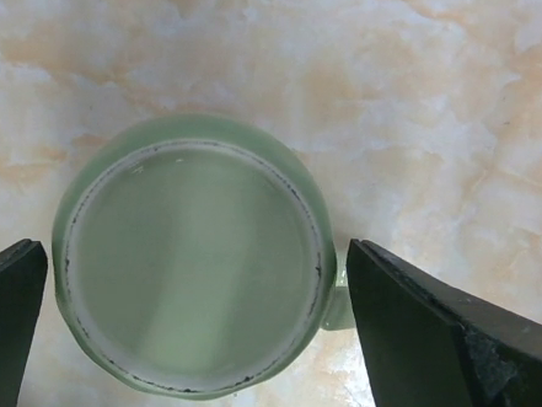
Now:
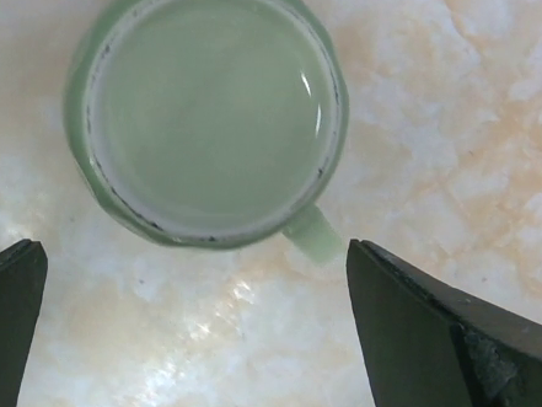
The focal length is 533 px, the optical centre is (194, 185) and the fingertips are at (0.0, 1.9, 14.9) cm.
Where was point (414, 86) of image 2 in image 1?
[409, 91]
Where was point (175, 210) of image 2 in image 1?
[199, 368]
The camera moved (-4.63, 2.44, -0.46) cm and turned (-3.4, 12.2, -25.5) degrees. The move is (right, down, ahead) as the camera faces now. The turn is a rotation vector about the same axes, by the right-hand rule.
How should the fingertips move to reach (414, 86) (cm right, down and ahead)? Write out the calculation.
Match in image 1: (409, 91)
Lens distortion: small
With the camera's turn undone = (409, 91) rotated by (3.4, -12.2, 25.5) degrees = (315, 139)
Parallax in x = 315 - 414 = -99 px
Pixels from centre = 315 - 194 = 121 px
Depth = (focal length · move right - pixels from centre · move ahead) / parallax = (533 · (-4.63) - 121 · (-0.46)) / (-99) = (-2467.79 - (-55.66)) / (-99) = -2412.13 / (-99) = 24.4 cm
Right of the camera = (x - centre x) · depth / focal length = (414 - 194) · 24.4 / 533 = 10.1 cm
Down from the camera = (y - centre y) · depth / focal length = (86 - 185) · 24.4 / 533 = -4.5 cm
Offset = (right, down, depth) - fingertips = (10.1, -4.5, 24.4) - (0.0, 1.9, 14.9) = (10.1, -6.4, 9.5) cm
If I closed now, would that point be between the fingertips? no
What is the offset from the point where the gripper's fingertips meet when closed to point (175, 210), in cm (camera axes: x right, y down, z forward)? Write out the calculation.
Match in image 1: (199, 368)
Lens distortion: small
With the camera's turn undone = (199, 368) rotated by (3.4, -12.2, 25.5) degrees = (14, 299)
Parallax in x = 14 - 175 = -161 px
Pixels from centre = 14 - 194 = -180 px
Depth = (focal length · move right - pixels from centre · move ahead) / parallax = (533 · (-4.63) - (-180) · (-0.46)) / (-161) = (-2467.79 - 82.8) / (-161) = -2550.59 / (-161) = 15.8 cm
Right of the camera = (x - centre x) · depth / focal length = (175 - 194) · 15.8 / 533 = -0.6 cm
Down from the camera = (y - centre y) · depth / focal length = (210 - 185) · 15.8 / 533 = 0.7 cm
Offset = (right, down, depth) - fingertips = (-0.6, 0.7, 15.8) - (0.0, 1.9, 14.9) = (-0.6, -1.2, 0.9) cm
If I closed now, would that point be between the fingertips? maybe
